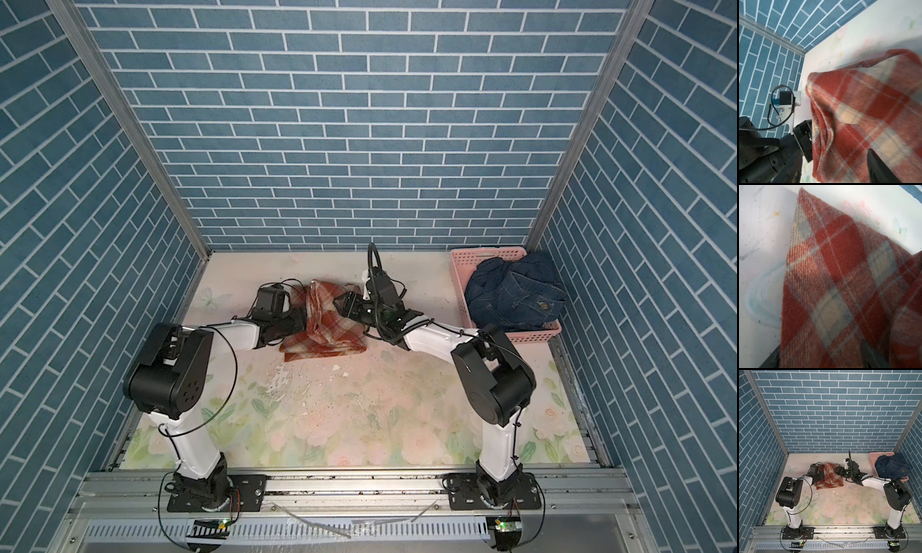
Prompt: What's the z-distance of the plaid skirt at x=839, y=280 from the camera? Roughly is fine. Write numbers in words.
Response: Eleven centimetres

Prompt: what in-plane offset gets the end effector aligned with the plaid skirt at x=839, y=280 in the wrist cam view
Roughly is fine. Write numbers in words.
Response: Right two centimetres and up four centimetres

